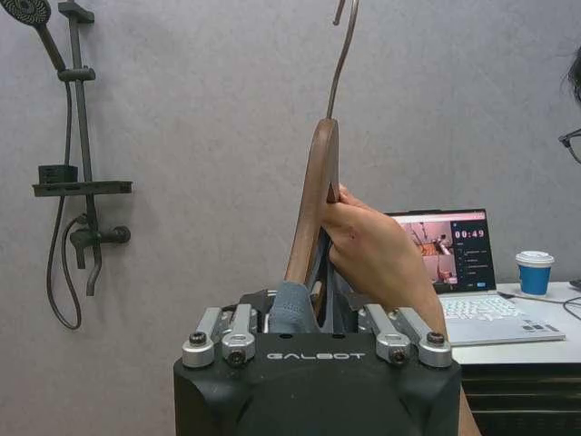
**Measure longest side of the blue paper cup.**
124 mm.

